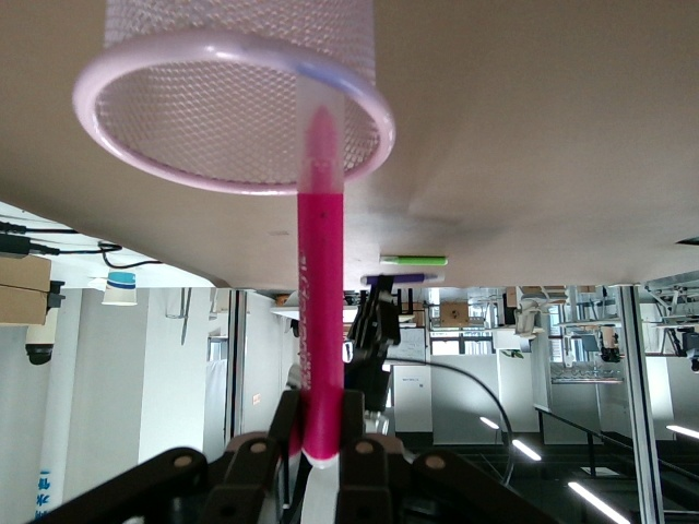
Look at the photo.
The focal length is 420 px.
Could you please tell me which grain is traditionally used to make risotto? Rice
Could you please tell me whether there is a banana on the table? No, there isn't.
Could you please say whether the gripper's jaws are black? Yes, they are.
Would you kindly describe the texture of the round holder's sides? The sides have a fine mesh texture full of small holes.
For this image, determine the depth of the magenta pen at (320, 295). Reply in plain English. From where the picture was taken, the magenta pen at (320, 295) is about 5.5 inches away.
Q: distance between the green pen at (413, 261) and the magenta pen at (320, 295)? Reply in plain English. The 3D distance between the green pen at (413, 261) and the magenta pen at (320, 295) comes to 26.4 inches.
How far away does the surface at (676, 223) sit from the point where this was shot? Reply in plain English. The surface at (676, 223) sits 22.6 inches from the camera.
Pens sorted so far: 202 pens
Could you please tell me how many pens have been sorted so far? 202 pens
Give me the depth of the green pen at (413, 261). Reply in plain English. Seen from the camera, the green pen at (413, 261) lies at a depth of 31.3 inches.
